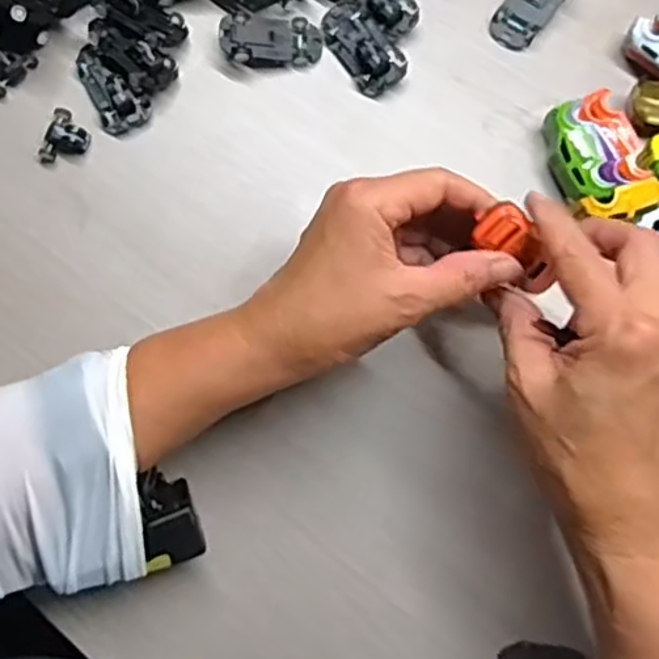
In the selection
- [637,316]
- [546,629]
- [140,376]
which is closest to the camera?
[637,316]

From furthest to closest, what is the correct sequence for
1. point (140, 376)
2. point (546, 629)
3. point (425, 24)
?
point (425, 24), point (546, 629), point (140, 376)

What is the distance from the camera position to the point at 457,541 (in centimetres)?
41.7

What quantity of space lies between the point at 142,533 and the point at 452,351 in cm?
18.7

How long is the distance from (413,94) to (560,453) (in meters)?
0.236

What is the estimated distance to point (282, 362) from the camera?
1.139 feet

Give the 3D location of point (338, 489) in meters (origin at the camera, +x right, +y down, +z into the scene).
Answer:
(0.002, 0.077, 0.416)

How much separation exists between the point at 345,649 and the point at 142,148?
286mm

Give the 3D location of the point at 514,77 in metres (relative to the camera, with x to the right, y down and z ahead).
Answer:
(0.115, -0.161, 0.465)

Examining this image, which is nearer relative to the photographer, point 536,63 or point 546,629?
point 546,629

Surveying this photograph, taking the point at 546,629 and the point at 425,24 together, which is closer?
the point at 546,629

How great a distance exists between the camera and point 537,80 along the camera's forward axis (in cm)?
46.7

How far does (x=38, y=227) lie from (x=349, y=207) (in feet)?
0.639

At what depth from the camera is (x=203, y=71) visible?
44.8cm

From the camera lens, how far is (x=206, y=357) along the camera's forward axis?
0.349 meters

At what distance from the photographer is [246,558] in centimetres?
40.0

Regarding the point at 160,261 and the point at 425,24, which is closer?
the point at 160,261

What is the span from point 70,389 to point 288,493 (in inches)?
5.06

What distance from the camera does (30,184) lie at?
42.5 cm

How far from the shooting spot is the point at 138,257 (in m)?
0.422

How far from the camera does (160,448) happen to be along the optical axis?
355 mm

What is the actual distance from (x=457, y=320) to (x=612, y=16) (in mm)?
232

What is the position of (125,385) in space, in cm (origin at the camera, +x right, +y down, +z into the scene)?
(-9.4, 2.3, 34.7)
